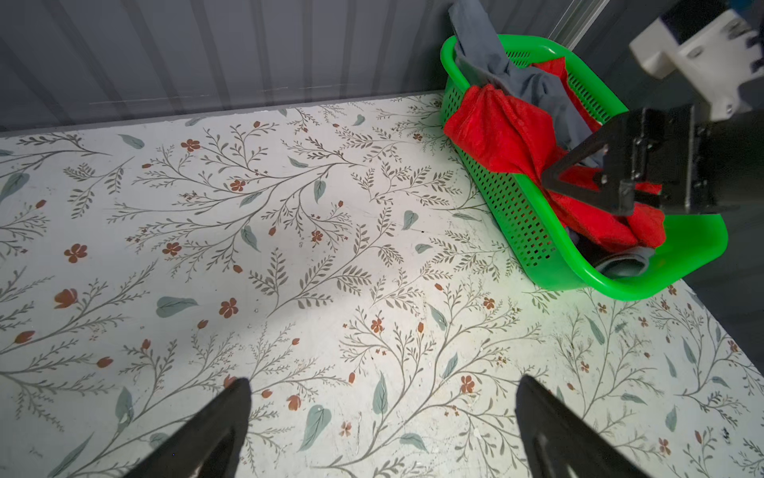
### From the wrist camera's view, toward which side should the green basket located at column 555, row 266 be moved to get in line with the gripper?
left

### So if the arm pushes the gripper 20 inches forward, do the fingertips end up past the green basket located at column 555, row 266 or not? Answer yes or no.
yes

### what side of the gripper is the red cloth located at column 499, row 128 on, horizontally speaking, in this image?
right

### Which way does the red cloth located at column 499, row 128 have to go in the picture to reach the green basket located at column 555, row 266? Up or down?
down

